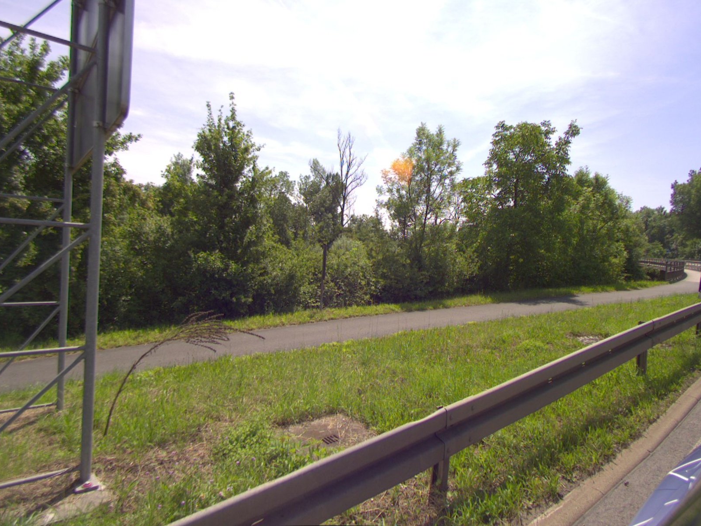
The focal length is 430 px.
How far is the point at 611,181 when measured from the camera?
22.8 m

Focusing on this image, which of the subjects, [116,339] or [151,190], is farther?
[151,190]

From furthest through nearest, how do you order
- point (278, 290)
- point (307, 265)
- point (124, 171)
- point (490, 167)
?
point (490, 167) > point (307, 265) > point (278, 290) > point (124, 171)

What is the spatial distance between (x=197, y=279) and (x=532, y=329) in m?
7.49

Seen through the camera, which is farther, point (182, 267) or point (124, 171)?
point (182, 267)

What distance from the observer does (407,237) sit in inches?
649

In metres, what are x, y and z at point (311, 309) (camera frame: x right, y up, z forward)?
(-1.14, -1.31, 12.71)

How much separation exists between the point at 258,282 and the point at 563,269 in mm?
13729

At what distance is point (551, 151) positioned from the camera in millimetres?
17580

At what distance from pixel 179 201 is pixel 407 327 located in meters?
7.72

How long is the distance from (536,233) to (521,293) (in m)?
2.21

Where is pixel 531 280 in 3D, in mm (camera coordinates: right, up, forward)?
(7875, -725, 19334)

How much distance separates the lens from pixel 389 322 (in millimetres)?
10721

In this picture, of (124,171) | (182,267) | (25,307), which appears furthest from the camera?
(182,267)

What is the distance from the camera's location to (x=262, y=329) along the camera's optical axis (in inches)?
385

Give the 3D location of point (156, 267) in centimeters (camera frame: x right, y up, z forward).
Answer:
(-461, -10, 1013)

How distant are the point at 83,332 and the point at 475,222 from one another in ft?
51.8

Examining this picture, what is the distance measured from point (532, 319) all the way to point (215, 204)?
8300mm

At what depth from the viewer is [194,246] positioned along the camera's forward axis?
11.4 m

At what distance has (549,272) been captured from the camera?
20615mm

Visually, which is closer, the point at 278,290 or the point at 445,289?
the point at 278,290

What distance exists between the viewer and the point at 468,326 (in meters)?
9.68

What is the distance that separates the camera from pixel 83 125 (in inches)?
155
